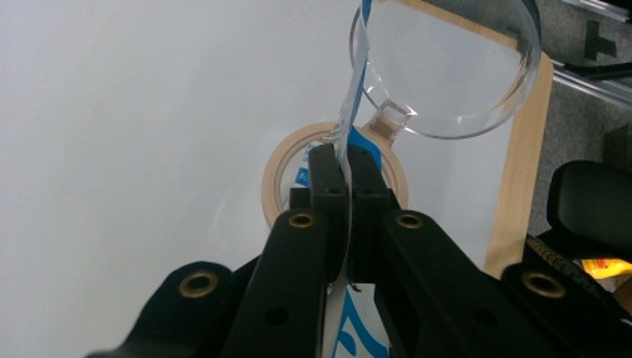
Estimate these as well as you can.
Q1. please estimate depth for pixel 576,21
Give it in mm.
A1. 1258 millimeters

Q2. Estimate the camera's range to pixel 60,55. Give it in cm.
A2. 27.5 centimeters

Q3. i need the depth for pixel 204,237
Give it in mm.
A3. 247 millimeters

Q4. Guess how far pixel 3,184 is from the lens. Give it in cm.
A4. 24.0 centimeters

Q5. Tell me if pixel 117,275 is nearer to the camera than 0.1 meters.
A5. No

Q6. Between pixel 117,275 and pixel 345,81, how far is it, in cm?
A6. 24.5 centimeters

